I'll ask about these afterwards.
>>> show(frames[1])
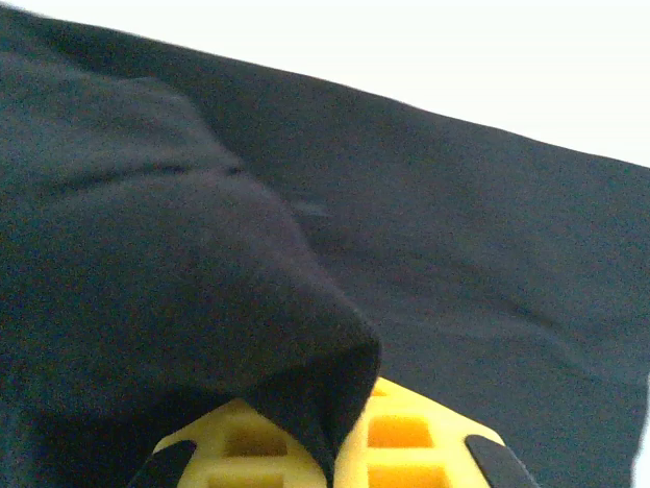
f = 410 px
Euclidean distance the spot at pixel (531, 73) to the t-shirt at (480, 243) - 10.6 cm
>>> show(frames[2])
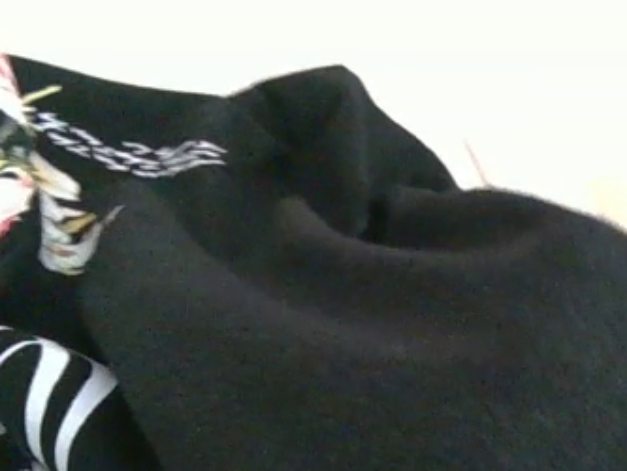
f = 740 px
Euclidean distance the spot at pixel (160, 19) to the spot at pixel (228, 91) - 5.0 cm
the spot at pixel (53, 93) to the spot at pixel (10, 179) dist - 11.1 cm
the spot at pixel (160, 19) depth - 41.9 cm
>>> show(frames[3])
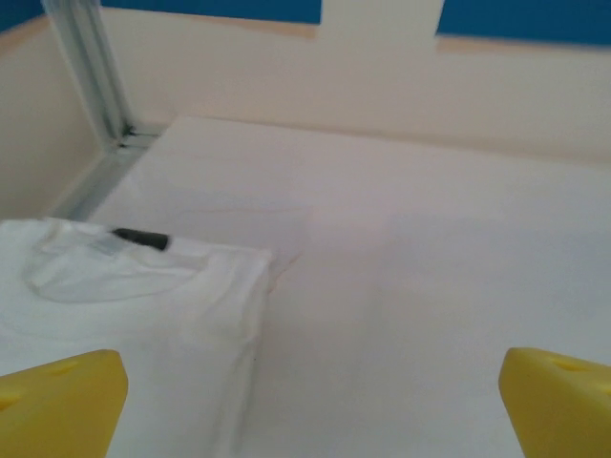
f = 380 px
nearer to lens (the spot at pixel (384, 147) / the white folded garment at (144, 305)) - the white folded garment at (144, 305)
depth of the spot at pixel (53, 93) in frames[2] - 33.9 cm
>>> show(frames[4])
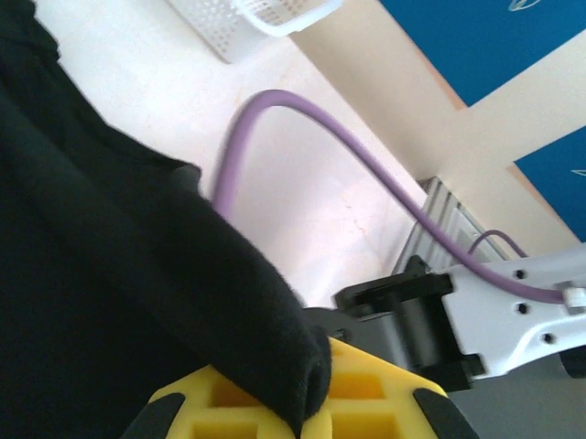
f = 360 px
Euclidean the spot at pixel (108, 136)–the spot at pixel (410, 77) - 48.5 cm
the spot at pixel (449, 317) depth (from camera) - 20.6 cm
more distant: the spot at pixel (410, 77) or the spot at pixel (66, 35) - the spot at pixel (410, 77)
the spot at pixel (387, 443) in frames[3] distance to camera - 22.7 cm
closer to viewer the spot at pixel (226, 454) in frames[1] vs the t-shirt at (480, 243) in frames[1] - the spot at pixel (226, 454) in frames[1]
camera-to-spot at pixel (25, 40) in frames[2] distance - 35.5 cm
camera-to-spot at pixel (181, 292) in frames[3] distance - 25.0 cm
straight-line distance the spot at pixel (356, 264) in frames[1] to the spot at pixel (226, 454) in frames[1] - 15.6 cm
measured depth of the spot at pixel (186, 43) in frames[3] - 43.6 cm
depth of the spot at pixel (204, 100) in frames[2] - 38.1 cm
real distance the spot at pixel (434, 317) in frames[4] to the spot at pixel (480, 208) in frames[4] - 56.7 cm
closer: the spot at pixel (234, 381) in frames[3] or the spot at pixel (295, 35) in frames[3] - the spot at pixel (234, 381) in frames[3]
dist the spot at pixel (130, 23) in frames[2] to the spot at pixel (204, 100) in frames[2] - 6.1 cm
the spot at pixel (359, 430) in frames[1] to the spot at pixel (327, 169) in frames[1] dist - 16.3 cm
